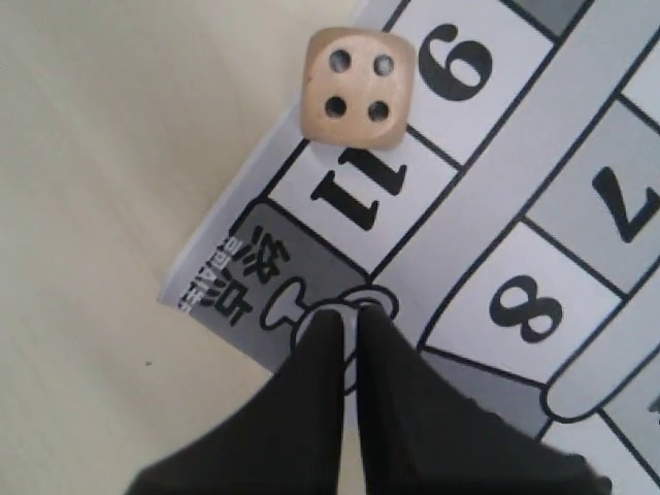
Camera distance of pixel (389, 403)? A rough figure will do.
7 cm, roughly.
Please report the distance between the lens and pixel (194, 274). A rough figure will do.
17 cm from the camera.
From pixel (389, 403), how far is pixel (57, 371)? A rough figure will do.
About 15 cm, straight-line.
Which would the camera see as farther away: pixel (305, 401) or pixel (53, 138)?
Pixel (53, 138), it's more distant.
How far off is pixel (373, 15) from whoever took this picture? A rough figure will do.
16 cm or so.
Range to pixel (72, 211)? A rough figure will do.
Pixel (72, 211) sits about 17 cm away.
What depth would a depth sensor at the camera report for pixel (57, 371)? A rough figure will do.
I'd estimate 18 cm.
